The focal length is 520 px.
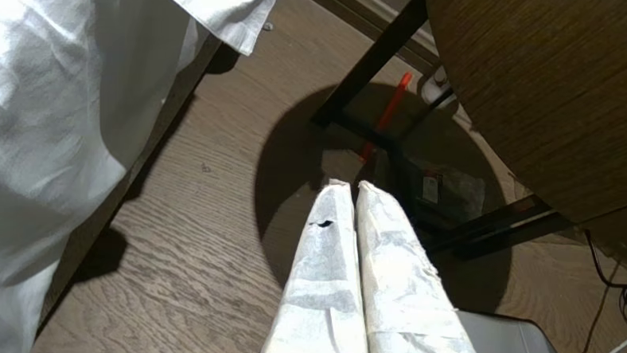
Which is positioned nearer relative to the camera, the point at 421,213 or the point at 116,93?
the point at 116,93

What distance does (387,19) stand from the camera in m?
1.08

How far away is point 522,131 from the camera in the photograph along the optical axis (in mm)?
416

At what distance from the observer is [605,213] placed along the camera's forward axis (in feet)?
1.38

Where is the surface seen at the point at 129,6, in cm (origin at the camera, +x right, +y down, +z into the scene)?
(-9.6, -8.8, 27.6)

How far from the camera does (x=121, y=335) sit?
73.1cm

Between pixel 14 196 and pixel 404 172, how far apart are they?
30.90 inches

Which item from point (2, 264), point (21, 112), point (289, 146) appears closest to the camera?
point (21, 112)

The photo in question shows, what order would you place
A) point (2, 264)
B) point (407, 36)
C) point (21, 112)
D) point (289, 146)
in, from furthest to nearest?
point (289, 146)
point (407, 36)
point (2, 264)
point (21, 112)

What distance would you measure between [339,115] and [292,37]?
19.2 cm

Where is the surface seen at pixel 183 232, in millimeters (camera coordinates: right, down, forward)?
(-208, 89, 816)

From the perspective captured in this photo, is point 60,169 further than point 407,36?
No

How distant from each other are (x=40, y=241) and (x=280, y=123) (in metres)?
0.64

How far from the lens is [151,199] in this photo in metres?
0.81

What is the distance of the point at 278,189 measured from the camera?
912mm

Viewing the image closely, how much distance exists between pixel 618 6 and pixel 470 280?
0.69m

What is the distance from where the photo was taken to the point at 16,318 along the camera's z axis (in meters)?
0.34

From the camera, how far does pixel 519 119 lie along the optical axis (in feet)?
1.36

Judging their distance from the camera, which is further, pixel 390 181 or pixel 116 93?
pixel 390 181

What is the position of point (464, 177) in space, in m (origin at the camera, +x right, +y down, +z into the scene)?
(0.291, 0.003, 1.015)

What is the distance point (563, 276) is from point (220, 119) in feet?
2.42

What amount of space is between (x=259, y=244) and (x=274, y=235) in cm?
3.2

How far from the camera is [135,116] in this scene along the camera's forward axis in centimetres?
41.7
